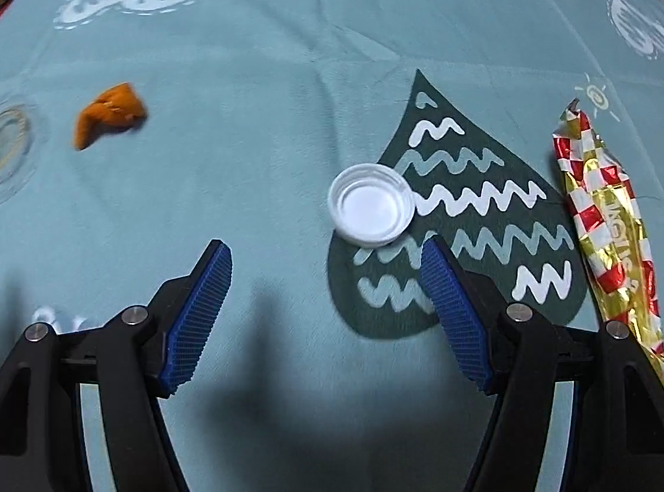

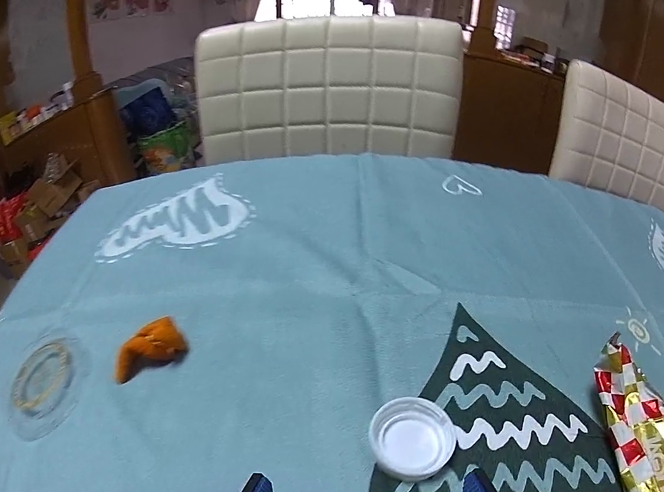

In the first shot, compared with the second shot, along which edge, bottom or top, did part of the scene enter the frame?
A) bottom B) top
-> A
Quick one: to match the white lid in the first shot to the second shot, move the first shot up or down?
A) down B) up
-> A
